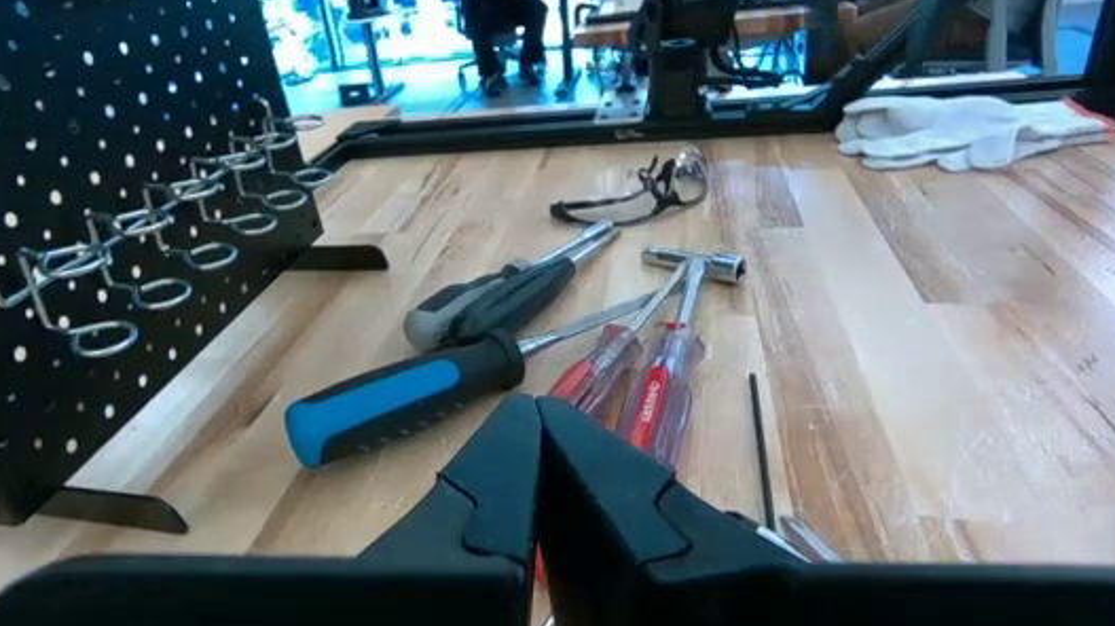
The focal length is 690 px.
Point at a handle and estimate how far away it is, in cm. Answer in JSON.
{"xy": [388, 404], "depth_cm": 33.1}
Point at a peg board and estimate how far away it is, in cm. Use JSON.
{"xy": [30, 60], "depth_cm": 29.8}
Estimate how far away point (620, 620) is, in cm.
6.2
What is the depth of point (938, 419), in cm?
31.1
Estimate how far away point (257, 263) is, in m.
0.461
